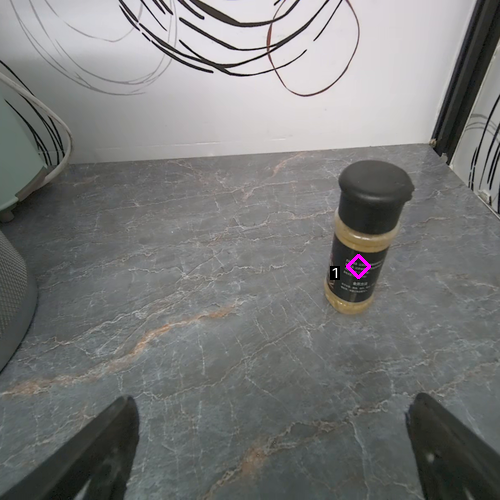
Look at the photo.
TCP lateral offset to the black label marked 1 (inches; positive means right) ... 2
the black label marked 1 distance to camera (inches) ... 7
